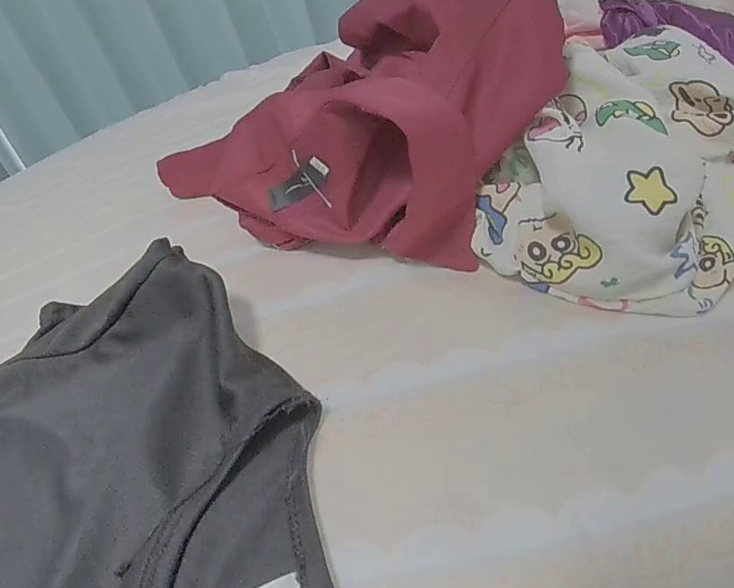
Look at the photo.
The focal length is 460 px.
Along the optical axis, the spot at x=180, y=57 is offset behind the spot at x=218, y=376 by 1.142 m.
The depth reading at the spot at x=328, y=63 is 0.389 m.
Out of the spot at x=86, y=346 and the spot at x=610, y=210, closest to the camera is the spot at x=610, y=210.
